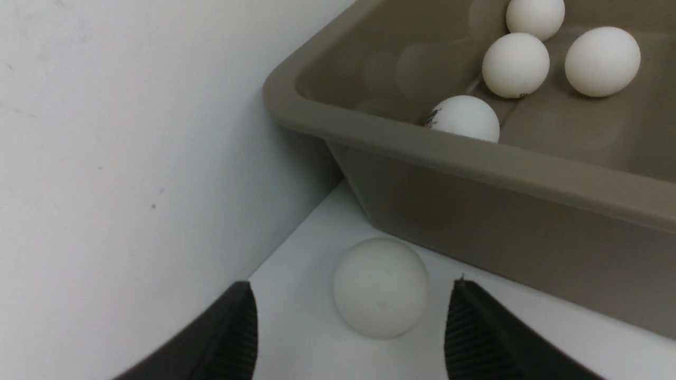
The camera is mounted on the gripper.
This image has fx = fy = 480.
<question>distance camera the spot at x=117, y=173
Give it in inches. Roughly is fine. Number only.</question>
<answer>7</answer>
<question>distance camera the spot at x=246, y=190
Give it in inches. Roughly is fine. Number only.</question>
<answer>9</answer>
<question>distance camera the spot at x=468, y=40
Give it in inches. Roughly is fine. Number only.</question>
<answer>13</answer>
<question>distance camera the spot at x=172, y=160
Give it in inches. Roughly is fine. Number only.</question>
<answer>8</answer>
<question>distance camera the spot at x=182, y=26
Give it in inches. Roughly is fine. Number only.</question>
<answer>7</answer>
